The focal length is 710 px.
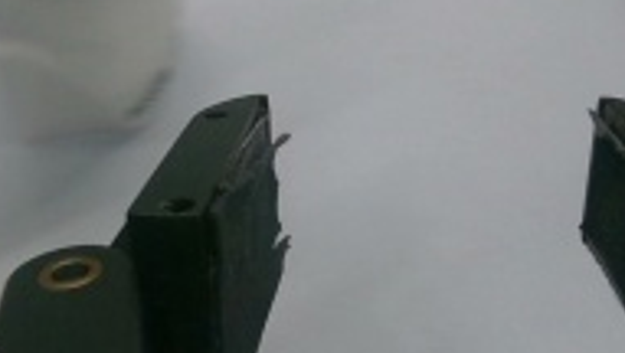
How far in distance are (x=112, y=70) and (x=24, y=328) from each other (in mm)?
128

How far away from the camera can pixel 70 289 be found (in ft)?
0.246

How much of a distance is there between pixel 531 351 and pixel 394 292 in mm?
38

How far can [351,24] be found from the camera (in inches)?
9.97

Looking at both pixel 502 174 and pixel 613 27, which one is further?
pixel 613 27

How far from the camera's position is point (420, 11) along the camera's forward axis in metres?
0.263

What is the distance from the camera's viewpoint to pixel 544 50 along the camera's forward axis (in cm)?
25.6

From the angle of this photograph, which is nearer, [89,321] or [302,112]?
[89,321]

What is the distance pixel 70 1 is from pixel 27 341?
11.8 centimetres

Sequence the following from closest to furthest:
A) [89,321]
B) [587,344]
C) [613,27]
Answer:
1. [89,321]
2. [587,344]
3. [613,27]

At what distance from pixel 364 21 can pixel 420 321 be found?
0.121 metres

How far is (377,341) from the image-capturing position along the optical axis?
17.5 cm

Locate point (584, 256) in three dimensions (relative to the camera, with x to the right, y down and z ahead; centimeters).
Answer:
(7.9, 2.3, 19.8)

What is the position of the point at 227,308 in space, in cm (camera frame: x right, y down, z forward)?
(-1.0, 1.5, 8.4)

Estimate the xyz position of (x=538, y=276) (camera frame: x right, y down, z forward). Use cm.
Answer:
(6.3, 2.8, 19.2)

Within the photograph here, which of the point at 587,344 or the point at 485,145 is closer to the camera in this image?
the point at 587,344

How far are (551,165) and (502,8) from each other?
8.1cm

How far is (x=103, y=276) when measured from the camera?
77mm

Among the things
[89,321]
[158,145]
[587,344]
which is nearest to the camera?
[89,321]

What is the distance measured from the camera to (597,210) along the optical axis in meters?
0.104

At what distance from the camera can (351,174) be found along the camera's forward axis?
208 mm

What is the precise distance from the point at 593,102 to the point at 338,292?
0.123 m

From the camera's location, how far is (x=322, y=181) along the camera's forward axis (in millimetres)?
206
